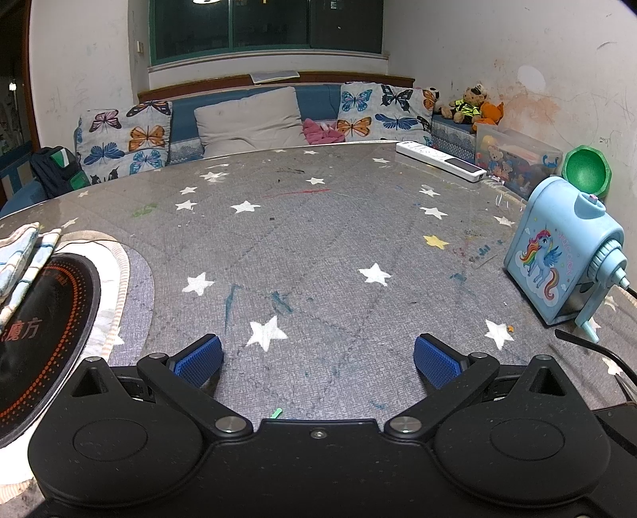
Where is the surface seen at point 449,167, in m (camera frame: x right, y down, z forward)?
(0.192, -0.147, 0.398)

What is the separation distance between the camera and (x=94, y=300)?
0.183 meters

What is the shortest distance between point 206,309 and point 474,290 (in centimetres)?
18.5

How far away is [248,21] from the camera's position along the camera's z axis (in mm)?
1833

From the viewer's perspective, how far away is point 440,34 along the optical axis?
155.4cm

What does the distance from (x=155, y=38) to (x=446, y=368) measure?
279.6cm

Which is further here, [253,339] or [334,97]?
[334,97]

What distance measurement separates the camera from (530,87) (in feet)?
3.615

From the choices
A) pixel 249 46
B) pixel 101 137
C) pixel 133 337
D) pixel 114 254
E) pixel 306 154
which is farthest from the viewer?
pixel 249 46

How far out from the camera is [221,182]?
0.354 meters

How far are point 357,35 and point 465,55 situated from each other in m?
1.190

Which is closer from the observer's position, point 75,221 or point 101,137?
point 75,221

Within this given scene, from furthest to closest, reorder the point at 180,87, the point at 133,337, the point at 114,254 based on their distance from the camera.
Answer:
the point at 180,87 → the point at 114,254 → the point at 133,337

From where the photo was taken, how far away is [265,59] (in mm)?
1940

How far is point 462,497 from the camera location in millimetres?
34

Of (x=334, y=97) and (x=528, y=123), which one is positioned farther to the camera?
(x=334, y=97)

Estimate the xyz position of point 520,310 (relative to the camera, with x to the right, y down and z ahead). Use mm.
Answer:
(144, 32, 178)

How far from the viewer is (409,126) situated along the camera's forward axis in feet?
5.357

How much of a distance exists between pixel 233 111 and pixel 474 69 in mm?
1535

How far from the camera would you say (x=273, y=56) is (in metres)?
1.950

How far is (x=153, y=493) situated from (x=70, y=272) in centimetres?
27.6

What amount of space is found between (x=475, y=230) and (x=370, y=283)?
0.144 metres

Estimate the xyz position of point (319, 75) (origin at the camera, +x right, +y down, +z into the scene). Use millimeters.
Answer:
(-4, -1328, 1781)
